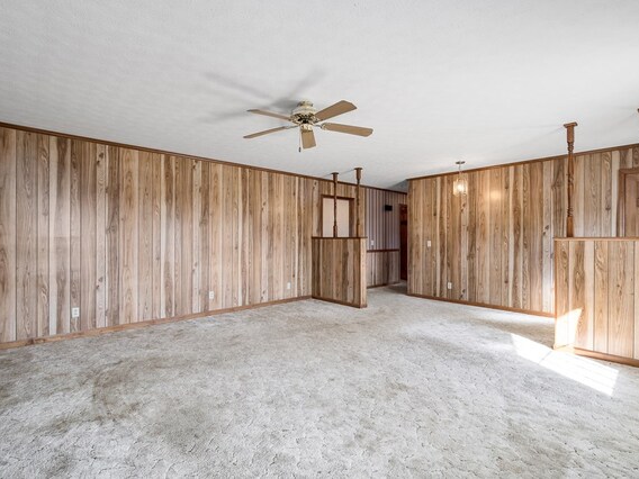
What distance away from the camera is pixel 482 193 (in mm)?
5914

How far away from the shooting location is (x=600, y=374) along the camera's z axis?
117 inches

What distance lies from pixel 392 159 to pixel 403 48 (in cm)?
307

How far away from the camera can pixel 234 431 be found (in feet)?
6.67

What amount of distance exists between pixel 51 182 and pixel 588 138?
6.47 metres

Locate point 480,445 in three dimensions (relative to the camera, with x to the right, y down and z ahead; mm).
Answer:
(921, 1184, 1944)

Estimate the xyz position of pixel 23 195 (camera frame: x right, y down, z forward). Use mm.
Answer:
(-3274, -491, 3505)

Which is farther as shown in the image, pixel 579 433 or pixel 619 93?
pixel 619 93

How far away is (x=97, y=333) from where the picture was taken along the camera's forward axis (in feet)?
13.0

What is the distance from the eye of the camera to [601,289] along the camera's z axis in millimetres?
3328

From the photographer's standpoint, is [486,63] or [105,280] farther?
[105,280]

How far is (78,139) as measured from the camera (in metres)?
3.87

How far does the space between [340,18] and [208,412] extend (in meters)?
2.61

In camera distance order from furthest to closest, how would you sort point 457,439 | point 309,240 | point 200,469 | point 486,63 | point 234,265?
point 309,240
point 234,265
point 486,63
point 457,439
point 200,469

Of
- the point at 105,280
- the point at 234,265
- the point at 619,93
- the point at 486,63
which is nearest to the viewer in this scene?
the point at 486,63

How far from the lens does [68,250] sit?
3790 mm

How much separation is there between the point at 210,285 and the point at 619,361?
192 inches

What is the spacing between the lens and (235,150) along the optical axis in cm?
454

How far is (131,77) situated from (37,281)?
269cm

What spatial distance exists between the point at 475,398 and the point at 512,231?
3.89m

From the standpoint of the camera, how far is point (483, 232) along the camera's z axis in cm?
589

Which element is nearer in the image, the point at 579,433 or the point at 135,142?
the point at 579,433

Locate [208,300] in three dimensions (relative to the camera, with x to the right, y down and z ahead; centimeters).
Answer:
(-174, 95, 509)
